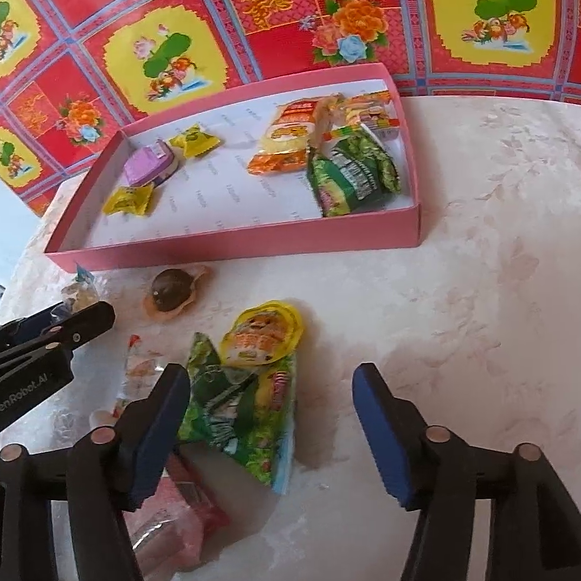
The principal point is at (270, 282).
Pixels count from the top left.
Q: What is the camera-relative position of the yellow jelly cup, in m, with the axes x right, y forward, z up?
A: (-0.004, 0.146, -0.023)
Q: Roughly where is the peach wrapper relative to the camera, in m? Use x right, y forward, z up for the axes and give x, y, z.
A: (-0.060, 0.190, -0.004)
